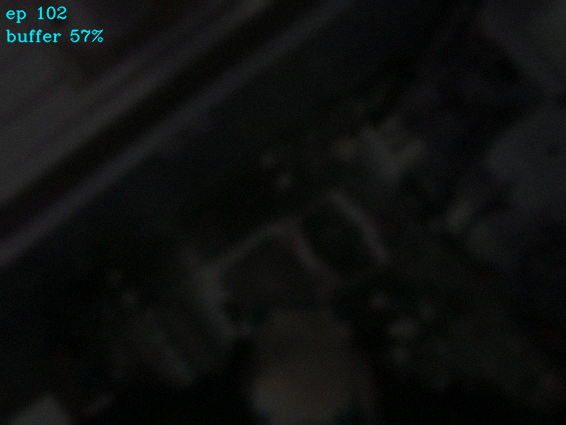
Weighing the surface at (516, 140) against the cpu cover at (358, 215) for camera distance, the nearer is the surface at (516, 140).
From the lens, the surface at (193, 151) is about 19.8 cm away.
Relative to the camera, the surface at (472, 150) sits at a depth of 21.2 cm.
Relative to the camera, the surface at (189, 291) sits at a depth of 28.1 cm.
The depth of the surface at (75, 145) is 30.8 cm.
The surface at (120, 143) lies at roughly 13.5 cm from the camera.
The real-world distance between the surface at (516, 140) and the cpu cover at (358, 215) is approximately 11.7 cm.
